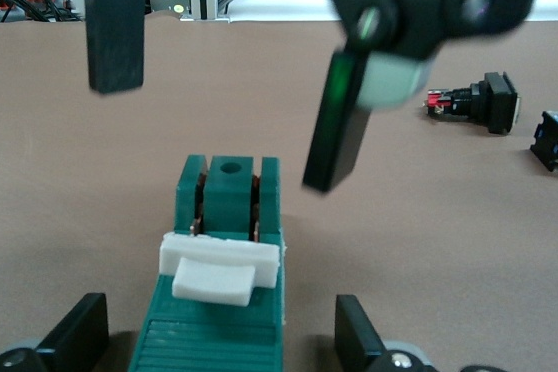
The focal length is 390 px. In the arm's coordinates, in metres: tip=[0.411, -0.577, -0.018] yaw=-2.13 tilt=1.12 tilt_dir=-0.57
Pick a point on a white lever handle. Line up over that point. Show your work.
White lever handle: at (219, 266)
Spot straight below the gripper: (221, 317)
Offset right in the image ≈ 0.002 m
Offset up in the image ≈ -0.020 m (measured in the arm's xy plane; from this camera angle, the point appears above the landing spot)
Image right, in the arm's axes = (cos(yaw), sin(yaw)) = (cos(-2.13), sin(-2.13)) = (-0.531, -0.848)
Image up, in the arm's axes = (-sin(yaw), cos(yaw)) = (0.848, -0.531)
Move = offset right × image right + offset up × image up = 0.002 × (-0.531, -0.848) + (-0.020) × (0.848, -0.531) = (-0.018, 0.009) m
Target = tip + move = (0.411, -0.577) + (-0.018, 0.009) = (0.393, -0.568) m
Length of the move = √((-0.018)² + 0.009²) = 0.02012 m
Lined up before the move (within 0.02 m)? 0.02012 ≥ 0.02, so no
